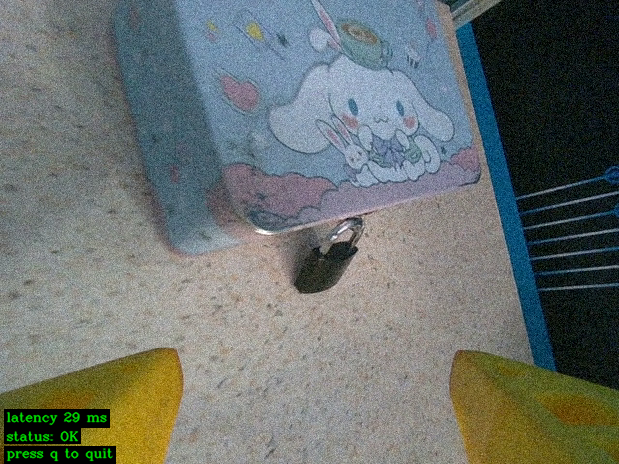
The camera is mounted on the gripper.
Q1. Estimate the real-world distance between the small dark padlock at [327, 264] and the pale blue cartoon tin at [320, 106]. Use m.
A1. ~0.086 m

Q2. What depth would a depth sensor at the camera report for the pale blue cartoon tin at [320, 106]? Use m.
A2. 0.152 m or so.

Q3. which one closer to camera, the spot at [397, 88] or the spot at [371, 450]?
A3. Looks like the spot at [397, 88].

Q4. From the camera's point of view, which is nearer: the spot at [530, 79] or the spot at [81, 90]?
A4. The spot at [81, 90] is closest.

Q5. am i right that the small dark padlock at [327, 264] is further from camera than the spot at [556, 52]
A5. no

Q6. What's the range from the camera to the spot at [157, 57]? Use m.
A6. Close to 0.139 m.

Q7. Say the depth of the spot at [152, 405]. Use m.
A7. Close to 0.078 m.

